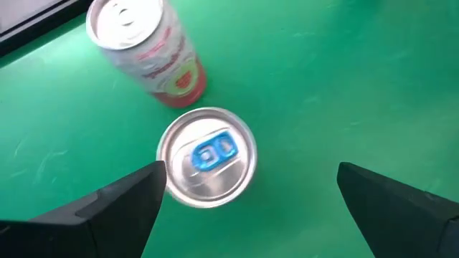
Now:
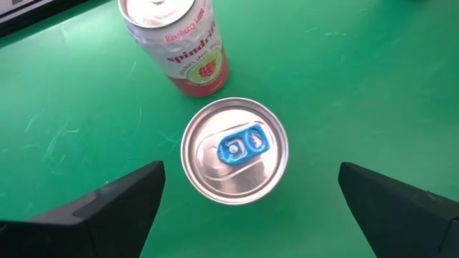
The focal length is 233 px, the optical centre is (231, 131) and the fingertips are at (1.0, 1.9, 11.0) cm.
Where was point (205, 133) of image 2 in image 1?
[179, 144]
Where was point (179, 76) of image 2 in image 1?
[157, 90]
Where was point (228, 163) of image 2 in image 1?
[202, 170]
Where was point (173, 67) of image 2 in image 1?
[149, 82]
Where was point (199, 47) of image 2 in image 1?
[171, 62]
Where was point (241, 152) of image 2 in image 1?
[213, 158]
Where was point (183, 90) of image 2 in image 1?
[163, 103]
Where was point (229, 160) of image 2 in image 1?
[202, 167]
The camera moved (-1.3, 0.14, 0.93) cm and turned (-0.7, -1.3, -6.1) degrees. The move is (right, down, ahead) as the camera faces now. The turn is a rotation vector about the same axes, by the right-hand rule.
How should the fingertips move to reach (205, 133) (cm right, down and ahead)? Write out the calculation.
Match in image 1: (179, 144)
Lens distortion: small
Without the rotation = (179, 144) rotated by (0.7, 1.3, 6.1) degrees = (184, 136)
Parallax in x = 184 - 205 = -21 px
Pixels from centre = 184 - 231 = -47 px
Depth = (focal length × move right - pixels from centre × move ahead) / parallax = (233 × (-1.3) - (-47) × 0.93) / (-21) = (-302.9 - (-43.71)) / (-21) = -259.19 / (-21) = 12.3 cm
Right of the camera = (x - centre x) × depth / focal length = (205 - 231) × 12.3 / 233 = -1.4 cm
Down from the camera = (y - centre y) × depth / focal length = (133 - 131) × 12.3 / 233 = 0.1 cm
From the fingertips = (right, down, depth) - fingertips = (-1.4, 0.1, 12.3) - (1.0, 1.9, 11.0) = (-2.4, -1.8, 1.3) cm
If I closed now, would that point be between the fingertips? no
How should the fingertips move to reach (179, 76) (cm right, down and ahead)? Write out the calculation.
Match in image 1: (157, 90)
Lens distortion: small
Without the rotation = (157, 90) rotated by (0.7, 1.3, 6.1) degrees = (167, 80)
Parallax in x = 167 - 179 = -12 px
Pixels from centre = 167 - 231 = -64 px
Depth = (focal length × move right - pixels from centre × move ahead) / parallax = (233 × (-1.3) - (-64) × 0.93) / (-12) = (-302.9 - (-59.52)) / (-12) = -243.38 / (-12) = 20.3 cm
Right of the camera = (x - centre x) × depth / focal length = (179 - 231) × 20.3 / 233 = -4.5 cm
Down from the camera = (y - centre y) × depth / focal length = (76 - 131) × 20.3 / 233 = -4.8 cm
From the fingertips = (right, down, depth) - fingertips = (-4.5, -4.8, 20.3) - (1.0, 1.9, 11.0) = (-5.5, -6.7, 9.3) cm
If I closed now, would that point be between the fingertips? no
